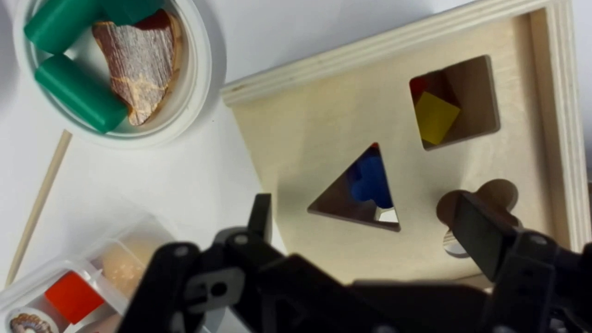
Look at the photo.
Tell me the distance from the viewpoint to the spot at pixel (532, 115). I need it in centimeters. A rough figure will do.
Roughly 15 cm from the viewpoint.
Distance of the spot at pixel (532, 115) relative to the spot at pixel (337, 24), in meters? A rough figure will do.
I'd say 0.16 m.
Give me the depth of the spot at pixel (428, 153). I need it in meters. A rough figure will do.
Roughly 0.16 m.
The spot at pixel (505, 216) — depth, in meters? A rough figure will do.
Close to 0.16 m.
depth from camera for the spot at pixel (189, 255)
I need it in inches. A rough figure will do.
Maybe 4 in.
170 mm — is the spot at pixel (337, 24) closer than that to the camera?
no
